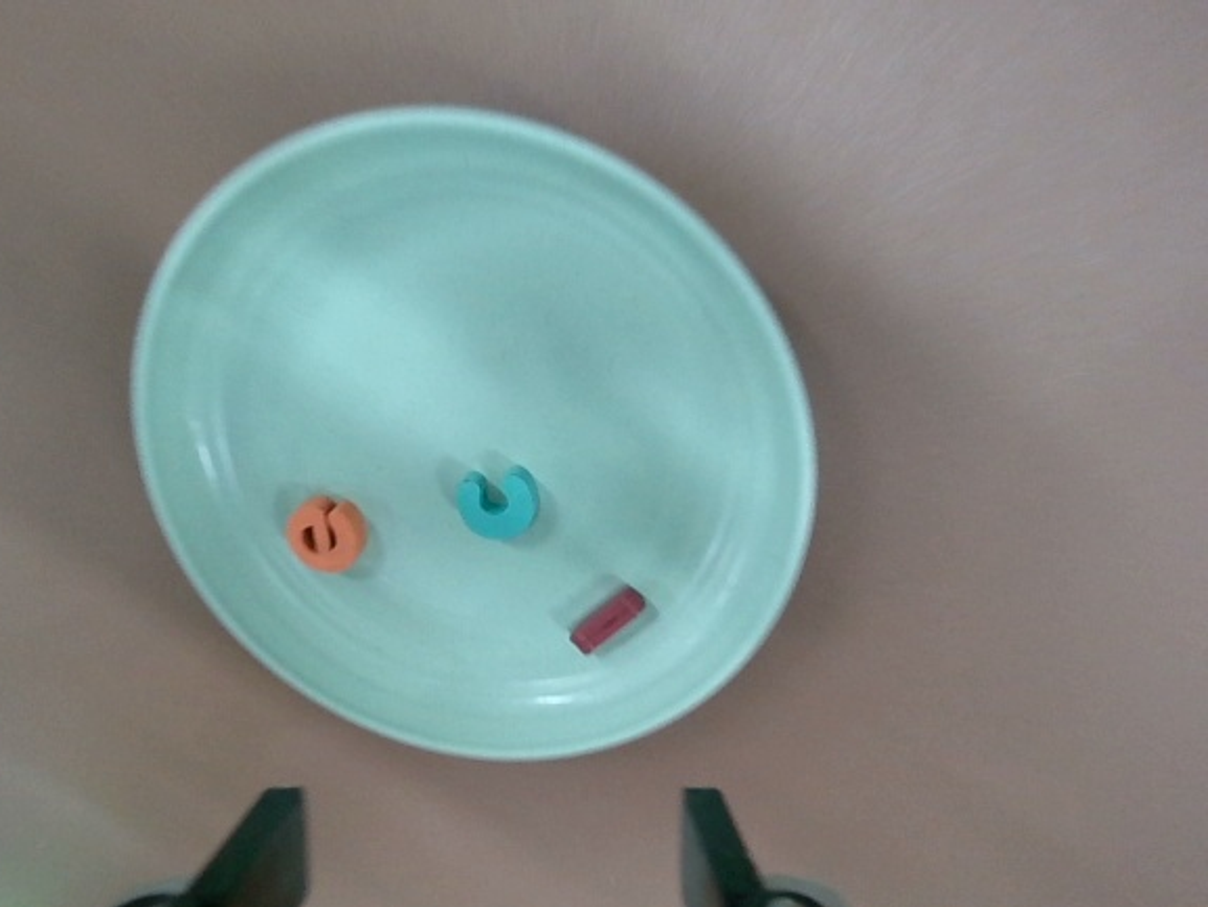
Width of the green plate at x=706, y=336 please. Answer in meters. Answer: 0.194 m.
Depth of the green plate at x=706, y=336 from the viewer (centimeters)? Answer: 21.7 cm.
